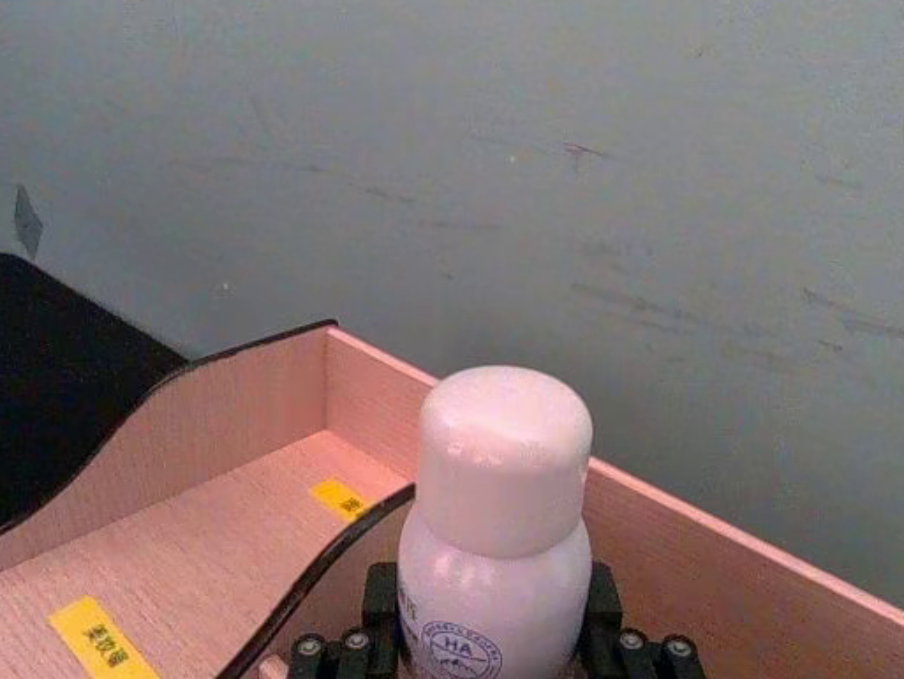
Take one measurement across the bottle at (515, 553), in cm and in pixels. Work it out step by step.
Actual size ≈ 3.9 cm
Edges: (399, 552), (591, 554)
Size in pixels = sqrt((591 - 399)^2 + (554 - 552)^2) = 192 px
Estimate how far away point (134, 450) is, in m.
0.265
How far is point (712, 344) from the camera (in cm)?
28.9
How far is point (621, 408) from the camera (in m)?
0.329
